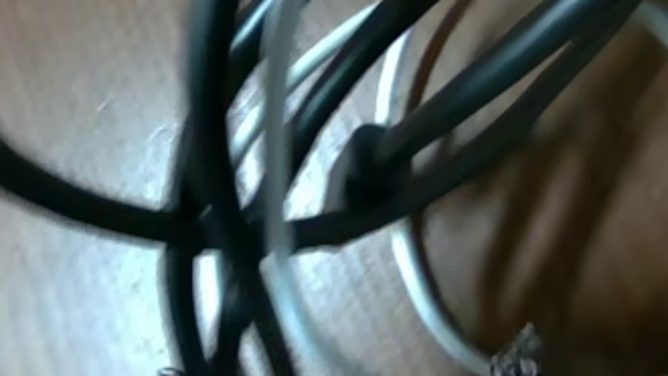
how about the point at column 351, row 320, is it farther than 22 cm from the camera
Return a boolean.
False

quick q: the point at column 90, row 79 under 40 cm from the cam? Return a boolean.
True

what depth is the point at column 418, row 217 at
13.2 cm.

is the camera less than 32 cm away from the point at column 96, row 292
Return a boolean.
True

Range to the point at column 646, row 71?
11.4 cm.

